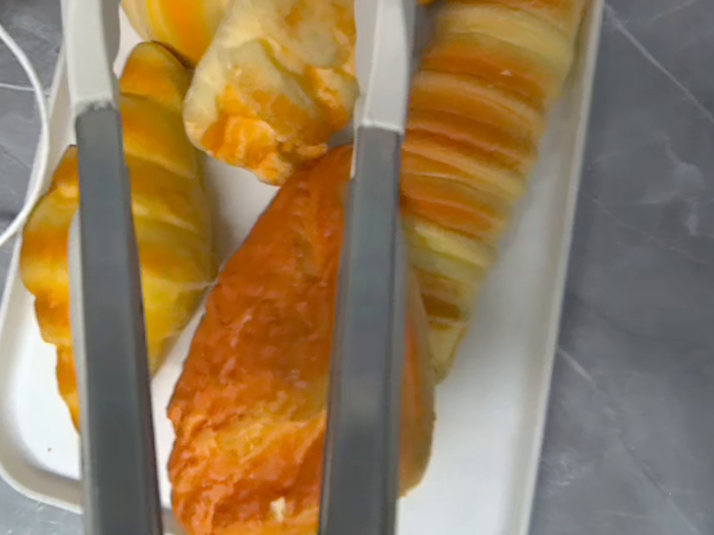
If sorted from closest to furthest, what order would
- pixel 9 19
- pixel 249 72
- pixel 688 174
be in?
pixel 249 72
pixel 688 174
pixel 9 19

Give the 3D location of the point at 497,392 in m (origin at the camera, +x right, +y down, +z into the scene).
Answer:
(0.050, 0.044, 0.266)

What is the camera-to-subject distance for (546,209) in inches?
10.75

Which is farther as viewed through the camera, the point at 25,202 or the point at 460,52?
the point at 25,202

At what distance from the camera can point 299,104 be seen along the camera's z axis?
0.23m

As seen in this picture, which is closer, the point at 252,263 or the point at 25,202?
the point at 252,263

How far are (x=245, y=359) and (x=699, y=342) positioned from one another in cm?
16.7

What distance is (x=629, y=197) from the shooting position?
0.28 metres

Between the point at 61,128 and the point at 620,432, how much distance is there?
25.7cm

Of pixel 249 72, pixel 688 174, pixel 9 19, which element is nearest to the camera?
pixel 249 72

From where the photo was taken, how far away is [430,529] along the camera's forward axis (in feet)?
0.85

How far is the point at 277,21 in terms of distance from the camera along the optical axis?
0.21m

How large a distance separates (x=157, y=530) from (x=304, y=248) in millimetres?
144

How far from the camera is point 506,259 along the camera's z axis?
0.27 meters

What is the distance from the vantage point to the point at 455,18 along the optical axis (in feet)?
0.83

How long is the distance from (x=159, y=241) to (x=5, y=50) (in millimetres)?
147

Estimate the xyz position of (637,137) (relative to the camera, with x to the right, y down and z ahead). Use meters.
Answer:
(0.105, -0.048, 0.279)

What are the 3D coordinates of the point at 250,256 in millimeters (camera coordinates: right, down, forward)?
(-37, -4, 221)

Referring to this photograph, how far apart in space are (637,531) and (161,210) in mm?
202

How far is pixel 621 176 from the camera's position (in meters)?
0.28

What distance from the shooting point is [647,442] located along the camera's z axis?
264 mm

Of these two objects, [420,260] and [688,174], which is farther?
[688,174]
